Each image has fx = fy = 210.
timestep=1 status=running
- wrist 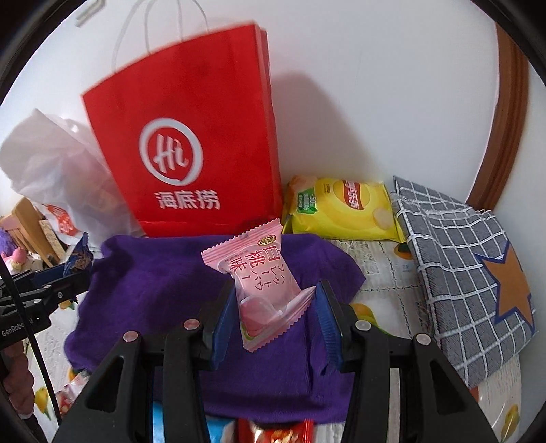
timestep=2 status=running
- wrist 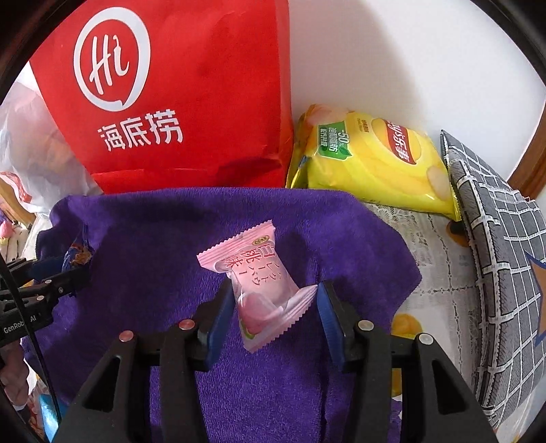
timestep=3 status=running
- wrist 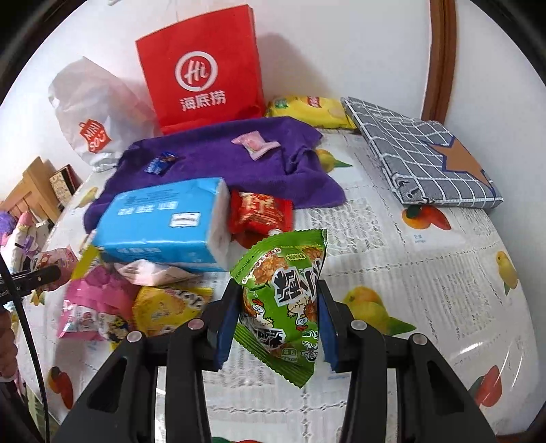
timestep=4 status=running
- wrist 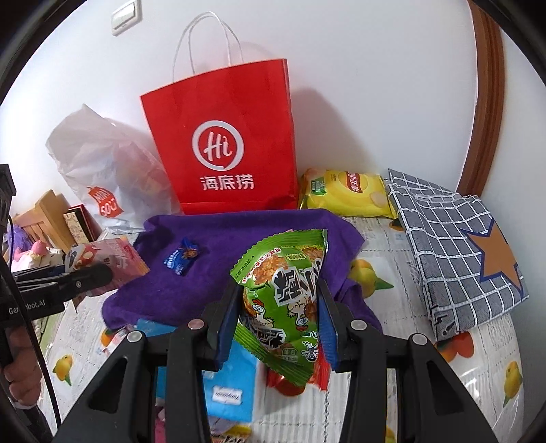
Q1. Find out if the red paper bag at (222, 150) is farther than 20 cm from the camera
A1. yep

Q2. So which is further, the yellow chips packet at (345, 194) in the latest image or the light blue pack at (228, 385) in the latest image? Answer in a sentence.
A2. Between the yellow chips packet at (345, 194) in the latest image and the light blue pack at (228, 385) in the latest image, the more distant from the lens is the yellow chips packet.

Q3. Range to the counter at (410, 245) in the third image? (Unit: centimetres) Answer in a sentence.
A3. The counter at (410, 245) in the third image appears at a camera distance of 20.2 cm.

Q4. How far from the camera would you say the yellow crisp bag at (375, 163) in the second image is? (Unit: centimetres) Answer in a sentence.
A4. The photo places the yellow crisp bag at (375, 163) in the second image at a depth of 15.7 cm.

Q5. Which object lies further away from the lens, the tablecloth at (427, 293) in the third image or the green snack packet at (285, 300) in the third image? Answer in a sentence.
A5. Of the tablecloth at (427, 293) in the third image and the green snack packet at (285, 300) in the third image, the more distant from the viewpoint is the tablecloth.

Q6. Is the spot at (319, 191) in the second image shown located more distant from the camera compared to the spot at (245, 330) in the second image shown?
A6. yep

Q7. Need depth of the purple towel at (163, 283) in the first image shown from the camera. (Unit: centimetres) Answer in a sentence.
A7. From where the picture was taken, the purple towel at (163, 283) in the first image shown is about 25.8 cm away.

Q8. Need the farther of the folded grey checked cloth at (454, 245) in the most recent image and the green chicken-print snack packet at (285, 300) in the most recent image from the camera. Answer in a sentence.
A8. Depth comparison of the folded grey checked cloth at (454, 245) in the most recent image and the green chicken-print snack packet at (285, 300) in the most recent image: the farther is the folded grey checked cloth.

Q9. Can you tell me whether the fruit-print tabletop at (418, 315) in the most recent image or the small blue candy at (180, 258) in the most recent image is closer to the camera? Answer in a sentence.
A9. For the fruit-print tabletop at (418, 315) in the most recent image versus the small blue candy at (180, 258) in the most recent image, closer to the camera is the fruit-print tabletop.

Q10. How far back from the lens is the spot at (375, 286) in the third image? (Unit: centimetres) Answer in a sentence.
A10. The photo places the spot at (375, 286) in the third image at a depth of 18.0 cm.

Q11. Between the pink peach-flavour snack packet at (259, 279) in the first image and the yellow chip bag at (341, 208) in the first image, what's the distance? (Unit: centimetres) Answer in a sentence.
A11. Between the pink peach-flavour snack packet at (259, 279) in the first image and the yellow chip bag at (341, 208) in the first image, the distance is 20.3 cm.

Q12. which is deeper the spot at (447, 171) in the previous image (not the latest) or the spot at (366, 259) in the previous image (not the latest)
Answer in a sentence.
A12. Seen from the camera, of the spot at (447, 171) in the previous image (not the latest) and the spot at (366, 259) in the previous image (not the latest) the further one is the spot at (447, 171) in the previous image (not the latest).

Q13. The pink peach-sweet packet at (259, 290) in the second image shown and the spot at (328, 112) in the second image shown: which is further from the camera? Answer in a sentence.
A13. Between the pink peach-sweet packet at (259, 290) in the second image shown and the spot at (328, 112) in the second image shown, the one lying at greater depth is the spot at (328, 112) in the second image shown.

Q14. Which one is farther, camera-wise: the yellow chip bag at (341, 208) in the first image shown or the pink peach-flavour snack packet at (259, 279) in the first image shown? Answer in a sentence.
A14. Checking the yellow chip bag at (341, 208) in the first image shown against the pink peach-flavour snack packet at (259, 279) in the first image shown, the farther from the camera turns out to be the yellow chip bag.

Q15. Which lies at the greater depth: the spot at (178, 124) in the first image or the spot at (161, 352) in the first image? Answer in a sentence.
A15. Between the spot at (178, 124) in the first image and the spot at (161, 352) in the first image, the one lying at greater depth is the spot at (178, 124) in the first image.

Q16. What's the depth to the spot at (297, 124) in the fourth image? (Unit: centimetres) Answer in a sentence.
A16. Along the camera's viewing axis, the spot at (297, 124) in the fourth image is 37.6 cm out.

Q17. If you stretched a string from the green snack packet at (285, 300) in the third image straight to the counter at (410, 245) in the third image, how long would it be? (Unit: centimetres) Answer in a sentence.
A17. The actual distance between the green snack packet at (285, 300) in the third image and the counter at (410, 245) in the third image is close to 18.2 cm.

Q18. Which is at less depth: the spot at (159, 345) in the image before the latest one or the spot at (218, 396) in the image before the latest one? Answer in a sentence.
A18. Depth-wise, of the spot at (159, 345) in the image before the latest one and the spot at (218, 396) in the image before the latest one, the nearer is the spot at (159, 345) in the image before the latest one.

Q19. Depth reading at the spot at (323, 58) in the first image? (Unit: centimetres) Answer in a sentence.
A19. Measured from the camera, the spot at (323, 58) in the first image is 21.8 cm away.

